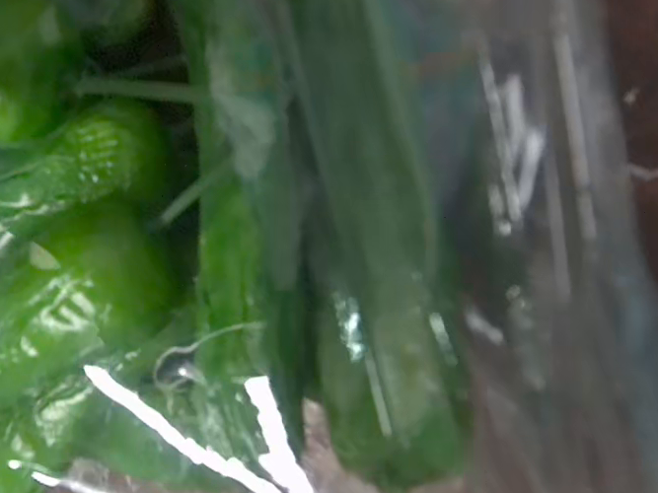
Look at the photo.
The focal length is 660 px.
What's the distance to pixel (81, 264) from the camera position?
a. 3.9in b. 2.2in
a
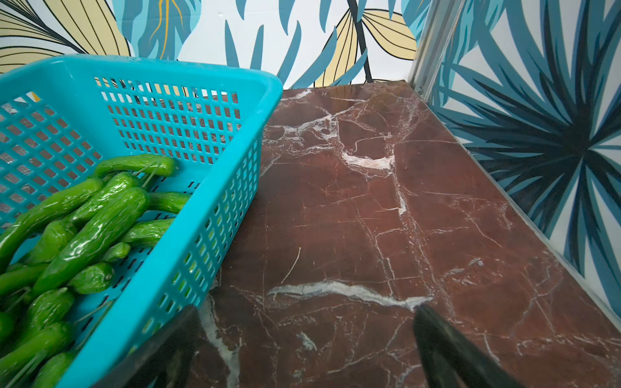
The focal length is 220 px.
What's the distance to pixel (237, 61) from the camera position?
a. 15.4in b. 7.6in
a
